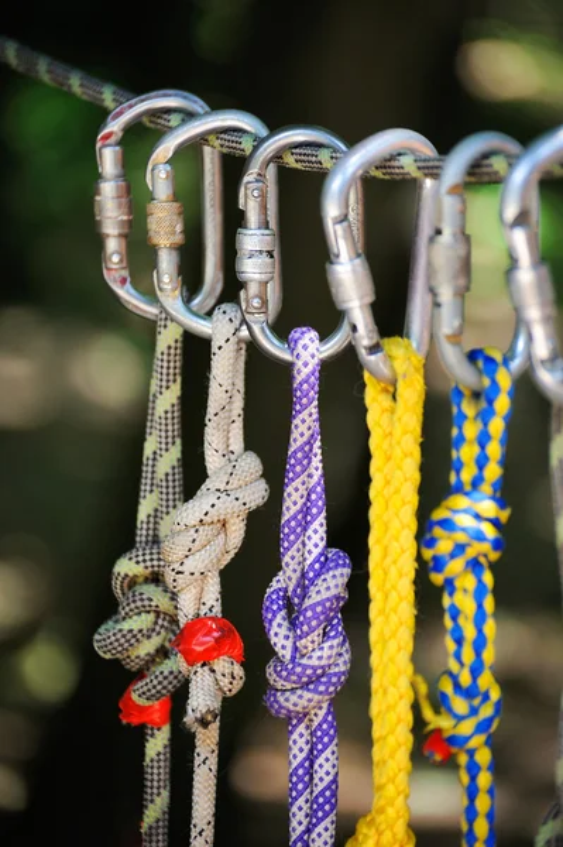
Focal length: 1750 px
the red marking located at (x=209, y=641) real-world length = 3.3 cm
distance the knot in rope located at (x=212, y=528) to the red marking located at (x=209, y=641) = 5.3 cm
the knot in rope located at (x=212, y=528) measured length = 20.1 cm
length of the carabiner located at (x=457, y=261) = 10.2 cm
